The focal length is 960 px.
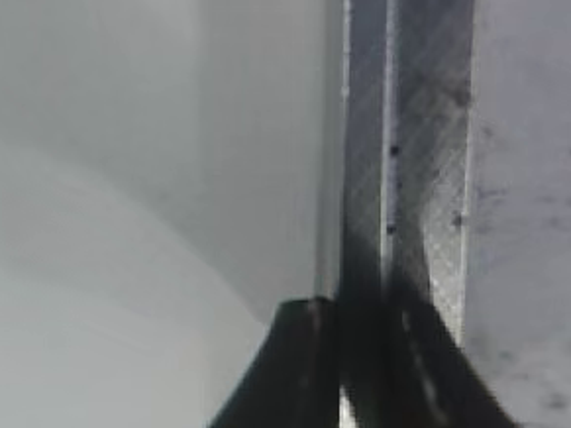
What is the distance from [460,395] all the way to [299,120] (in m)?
0.042

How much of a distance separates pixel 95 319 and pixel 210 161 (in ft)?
0.085

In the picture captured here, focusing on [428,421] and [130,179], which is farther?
[130,179]

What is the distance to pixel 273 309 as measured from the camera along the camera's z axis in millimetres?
130

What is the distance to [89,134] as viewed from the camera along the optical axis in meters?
0.120

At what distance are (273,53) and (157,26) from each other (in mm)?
14

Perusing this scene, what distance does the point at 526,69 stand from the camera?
115 millimetres

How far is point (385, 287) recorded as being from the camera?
0.124 meters

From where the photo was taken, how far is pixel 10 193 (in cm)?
12.2

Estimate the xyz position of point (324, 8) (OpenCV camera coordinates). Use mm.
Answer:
(5, -25, 116)

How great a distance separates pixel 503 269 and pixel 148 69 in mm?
51

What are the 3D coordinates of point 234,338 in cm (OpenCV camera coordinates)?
(-0.7, 1.6, 13.1)

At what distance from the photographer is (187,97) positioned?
11.9cm

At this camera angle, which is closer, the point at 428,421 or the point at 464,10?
the point at 428,421

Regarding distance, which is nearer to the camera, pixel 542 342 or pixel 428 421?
pixel 428 421

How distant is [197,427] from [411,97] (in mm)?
54

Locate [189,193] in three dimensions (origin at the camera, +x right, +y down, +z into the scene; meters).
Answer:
(-0.012, -0.003, 0.124)

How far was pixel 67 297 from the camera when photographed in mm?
128

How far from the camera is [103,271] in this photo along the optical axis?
0.127 meters

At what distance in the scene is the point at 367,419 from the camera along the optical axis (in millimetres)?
130
